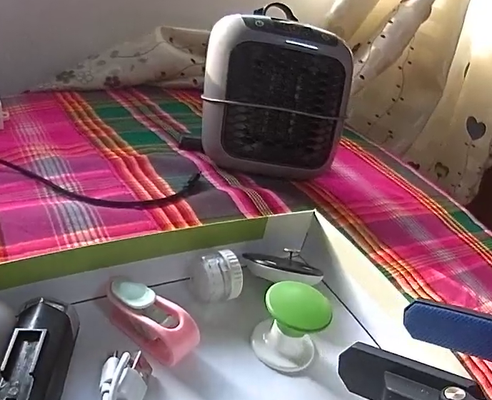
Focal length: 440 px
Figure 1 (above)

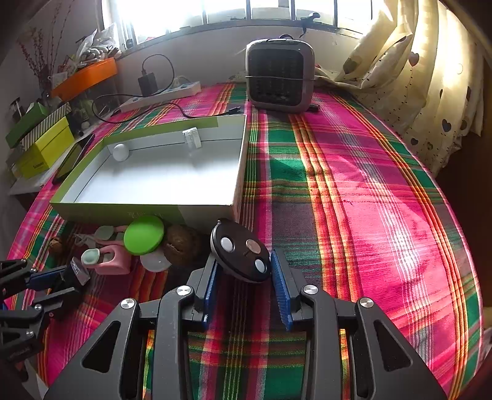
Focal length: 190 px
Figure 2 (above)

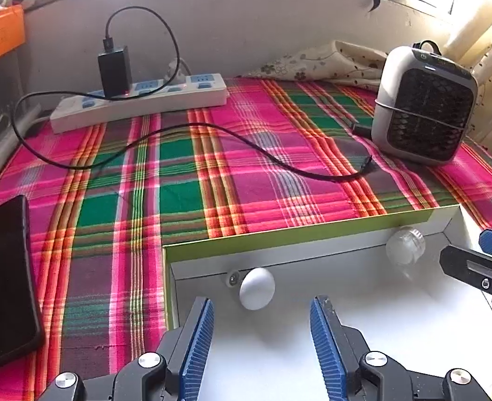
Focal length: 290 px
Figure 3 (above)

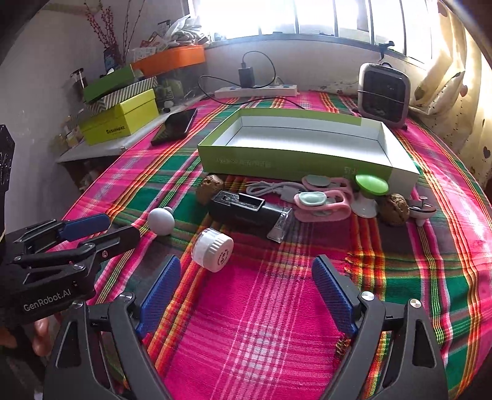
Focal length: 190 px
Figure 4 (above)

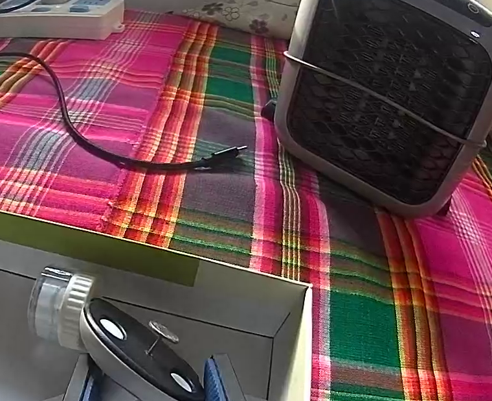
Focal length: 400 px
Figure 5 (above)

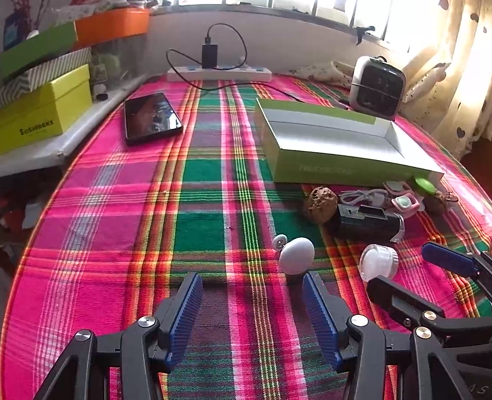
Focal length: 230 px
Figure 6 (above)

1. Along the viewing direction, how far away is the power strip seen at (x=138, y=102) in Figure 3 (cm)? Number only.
35.0
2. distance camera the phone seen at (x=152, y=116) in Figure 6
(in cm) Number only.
28.5
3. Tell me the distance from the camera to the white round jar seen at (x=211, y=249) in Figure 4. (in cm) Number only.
11.3
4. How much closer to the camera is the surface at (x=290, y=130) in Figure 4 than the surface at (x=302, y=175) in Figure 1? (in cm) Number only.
10.6
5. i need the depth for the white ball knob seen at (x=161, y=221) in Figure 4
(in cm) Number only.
14.9
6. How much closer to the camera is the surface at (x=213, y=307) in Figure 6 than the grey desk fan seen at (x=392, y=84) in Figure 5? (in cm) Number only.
6.3
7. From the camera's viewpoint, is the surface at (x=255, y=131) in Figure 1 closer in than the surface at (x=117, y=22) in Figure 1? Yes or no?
Yes
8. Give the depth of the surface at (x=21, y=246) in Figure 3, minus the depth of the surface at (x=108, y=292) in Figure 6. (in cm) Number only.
6.0
